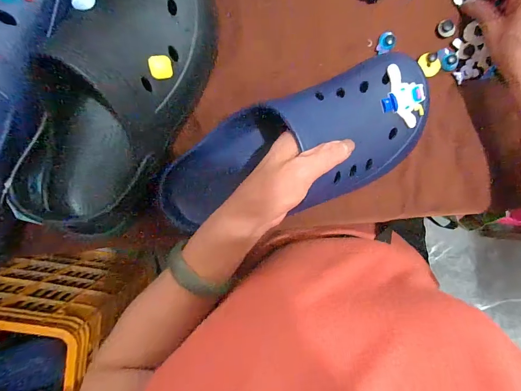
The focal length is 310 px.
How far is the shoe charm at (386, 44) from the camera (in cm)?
33.5
